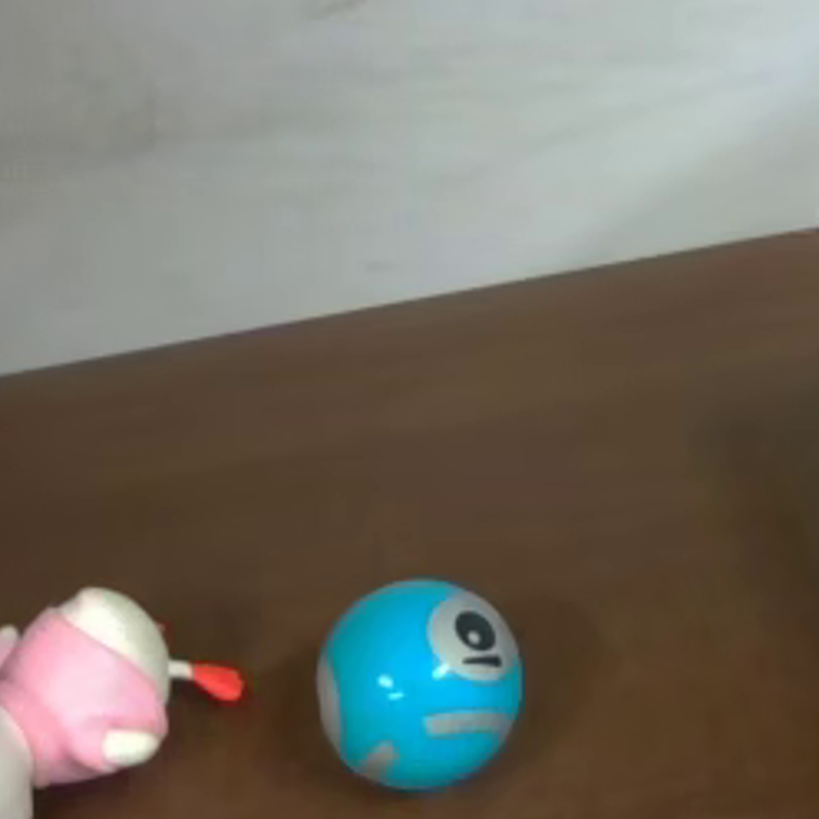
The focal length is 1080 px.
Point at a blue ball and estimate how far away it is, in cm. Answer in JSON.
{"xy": [417, 665], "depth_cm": 28.8}
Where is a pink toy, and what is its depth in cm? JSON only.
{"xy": [64, 721], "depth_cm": 32.0}
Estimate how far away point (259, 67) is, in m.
0.567
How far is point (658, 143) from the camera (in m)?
0.598
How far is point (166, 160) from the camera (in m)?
0.587
